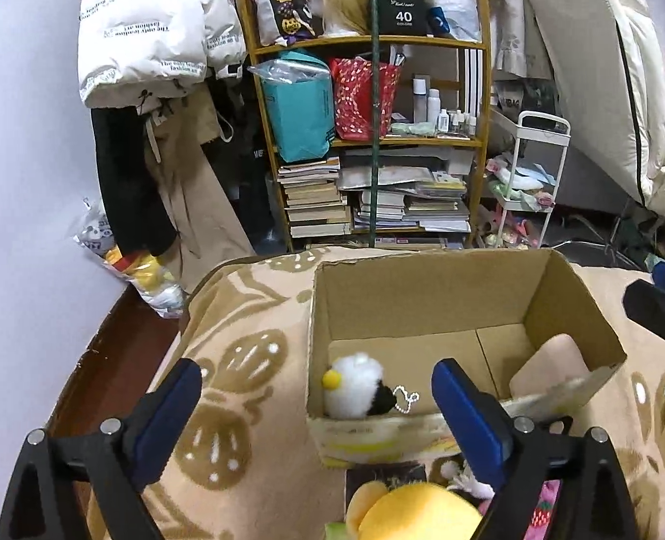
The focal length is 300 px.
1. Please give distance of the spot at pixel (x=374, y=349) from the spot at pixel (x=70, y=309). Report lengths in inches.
Roughly 38.0 in.
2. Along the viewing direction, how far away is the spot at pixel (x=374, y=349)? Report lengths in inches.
Roughly 12.2 in.
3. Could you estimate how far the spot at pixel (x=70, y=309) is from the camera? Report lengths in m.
Roughly 0.699 m.
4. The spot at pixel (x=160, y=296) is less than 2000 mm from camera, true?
Yes.
